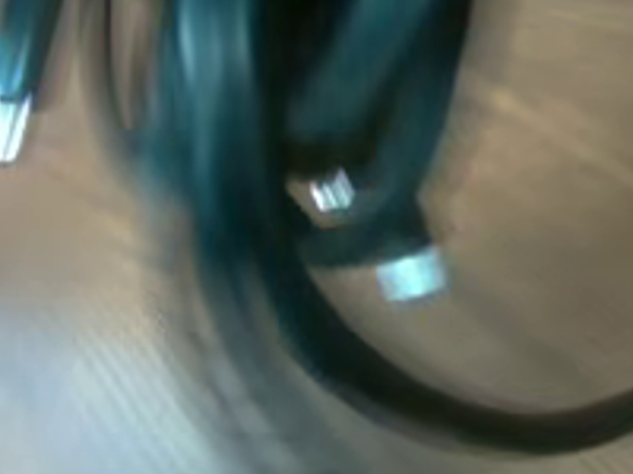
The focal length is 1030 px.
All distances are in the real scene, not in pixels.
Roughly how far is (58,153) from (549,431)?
44.0 centimetres

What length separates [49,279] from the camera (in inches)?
25.09

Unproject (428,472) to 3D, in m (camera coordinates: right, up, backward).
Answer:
(0.040, -0.084, -0.364)

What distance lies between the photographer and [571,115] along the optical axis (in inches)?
14.55

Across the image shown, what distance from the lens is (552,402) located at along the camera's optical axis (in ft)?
1.092

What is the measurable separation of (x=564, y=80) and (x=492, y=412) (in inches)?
5.03

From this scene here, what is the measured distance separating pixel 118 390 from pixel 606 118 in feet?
0.963

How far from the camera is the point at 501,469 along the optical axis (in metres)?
0.339

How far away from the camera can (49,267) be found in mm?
642

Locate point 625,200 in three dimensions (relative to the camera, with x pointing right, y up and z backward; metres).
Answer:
(0.104, 0.013, -0.338)

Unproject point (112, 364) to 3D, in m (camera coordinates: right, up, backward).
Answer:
(-0.098, -0.065, -0.553)

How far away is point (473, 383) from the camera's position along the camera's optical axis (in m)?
0.362

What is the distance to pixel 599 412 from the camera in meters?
0.317

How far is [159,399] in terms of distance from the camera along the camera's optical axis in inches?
20.10

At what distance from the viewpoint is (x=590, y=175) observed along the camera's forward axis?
0.353 metres
